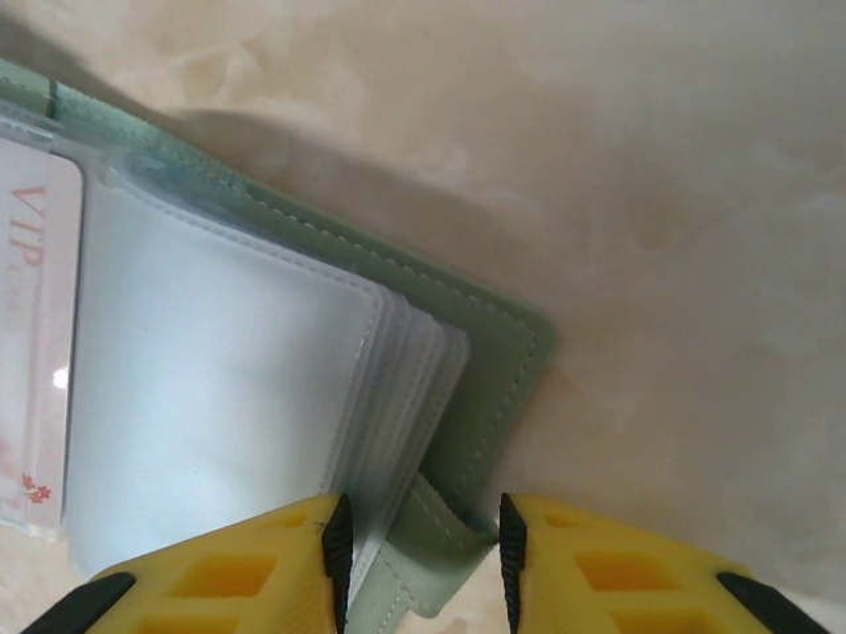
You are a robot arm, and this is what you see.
> Still short of the white credit card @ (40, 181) after the jaws advance 4 cm straight ahead? Answer yes or no.
No.
> Relative to where the hand is now, is the white credit card left or right? Tell me briefly.
Left, no doubt.
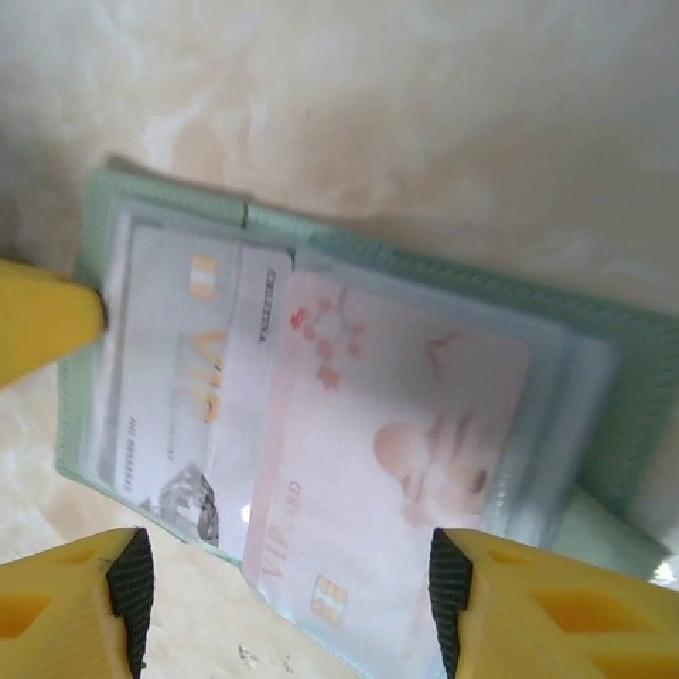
> Still short of the white credit card @ (205, 296) after the jaws advance 9 cm straight ahead? Answer yes or no.
No.
> Relative to where the hand is now, is the white credit card @ (205, 296) left or right? Tell me briefly.
Left, no doubt.
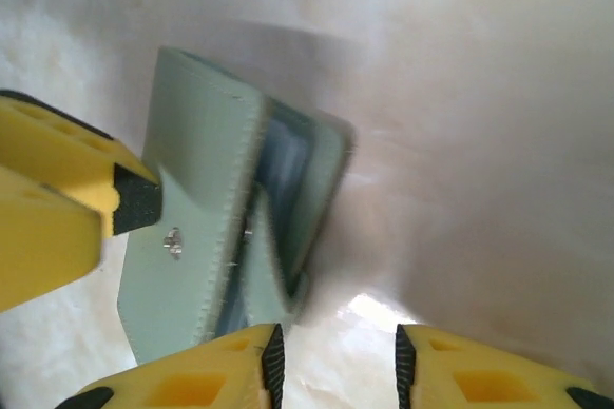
> Still short of the card holder @ (214, 270) after the jaws advance 1 cm straight ahead? Answer yes or no.
Yes.
> Relative to where the hand is now, is the card holder @ (214, 270) left or right? Tell me briefly.
Left, no doubt.
